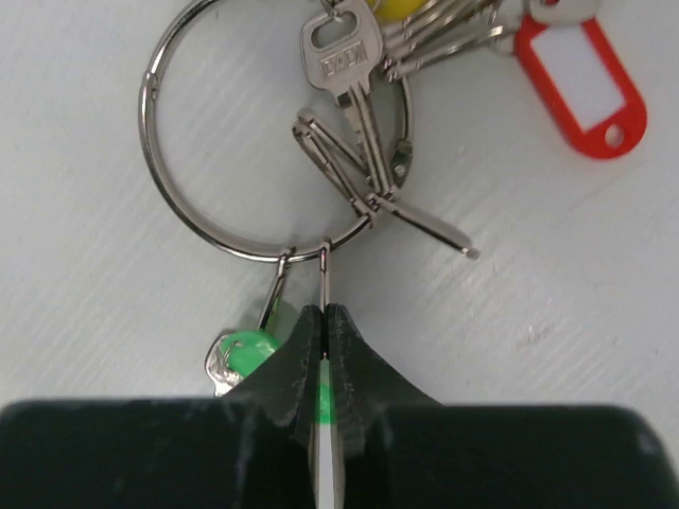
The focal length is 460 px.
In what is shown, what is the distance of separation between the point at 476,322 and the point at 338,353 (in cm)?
6.9

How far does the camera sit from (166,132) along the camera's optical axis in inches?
5.65

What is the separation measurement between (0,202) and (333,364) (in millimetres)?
134

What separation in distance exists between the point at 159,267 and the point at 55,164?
4.7 centimetres

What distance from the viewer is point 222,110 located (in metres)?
0.14

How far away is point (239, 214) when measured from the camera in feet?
0.48

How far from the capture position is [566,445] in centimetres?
3.1

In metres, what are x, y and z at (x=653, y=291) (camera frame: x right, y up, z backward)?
(0.099, -0.012, -0.145)

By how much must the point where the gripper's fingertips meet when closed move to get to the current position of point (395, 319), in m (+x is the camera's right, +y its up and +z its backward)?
(0.023, -0.003, -0.004)

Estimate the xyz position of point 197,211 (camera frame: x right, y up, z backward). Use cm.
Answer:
(-4.6, 1.4, -14.9)

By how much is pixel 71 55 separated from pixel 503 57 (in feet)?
0.43

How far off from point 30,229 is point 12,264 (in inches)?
0.61

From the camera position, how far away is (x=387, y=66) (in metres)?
0.13

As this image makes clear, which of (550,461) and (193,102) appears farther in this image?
(193,102)

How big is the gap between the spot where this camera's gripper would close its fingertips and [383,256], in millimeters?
26

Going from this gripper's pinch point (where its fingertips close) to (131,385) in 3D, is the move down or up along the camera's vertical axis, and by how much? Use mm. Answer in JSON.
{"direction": "down", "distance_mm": 29}

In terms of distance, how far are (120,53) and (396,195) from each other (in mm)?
95

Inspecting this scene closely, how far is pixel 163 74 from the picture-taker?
13.9 centimetres

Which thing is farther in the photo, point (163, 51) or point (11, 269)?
point (11, 269)

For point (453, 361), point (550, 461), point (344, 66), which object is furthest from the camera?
point (453, 361)

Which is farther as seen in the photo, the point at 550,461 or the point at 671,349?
the point at 671,349

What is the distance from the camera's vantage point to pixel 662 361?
0.15 meters

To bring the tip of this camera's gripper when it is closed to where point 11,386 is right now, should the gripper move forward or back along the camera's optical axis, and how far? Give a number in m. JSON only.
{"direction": "forward", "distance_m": 0.020}

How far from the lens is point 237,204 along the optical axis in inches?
5.79

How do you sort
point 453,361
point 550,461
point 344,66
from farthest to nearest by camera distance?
point 453,361 > point 344,66 > point 550,461

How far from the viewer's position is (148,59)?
13.9 centimetres

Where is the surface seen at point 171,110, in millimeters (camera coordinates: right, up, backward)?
(-53, 45, -142)
